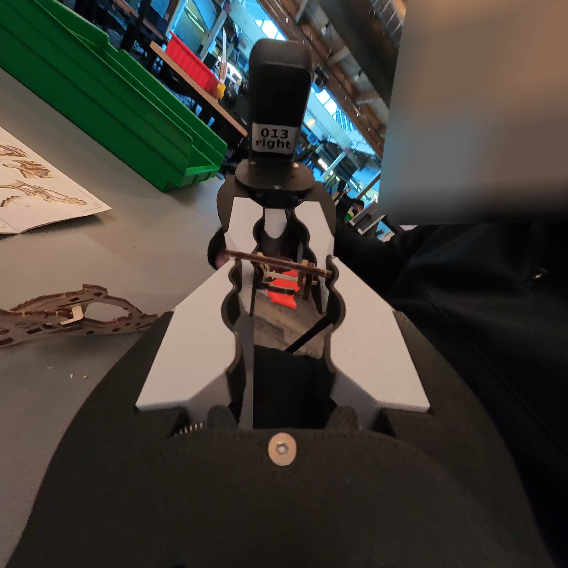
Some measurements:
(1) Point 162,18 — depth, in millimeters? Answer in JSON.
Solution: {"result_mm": 4334}
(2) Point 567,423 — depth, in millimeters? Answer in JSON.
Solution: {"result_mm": 129}
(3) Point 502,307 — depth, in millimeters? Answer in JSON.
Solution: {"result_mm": 186}
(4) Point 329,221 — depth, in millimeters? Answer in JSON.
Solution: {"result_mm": 193}
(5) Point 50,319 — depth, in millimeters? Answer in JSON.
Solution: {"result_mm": 129}
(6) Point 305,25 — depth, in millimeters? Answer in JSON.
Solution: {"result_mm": 4904}
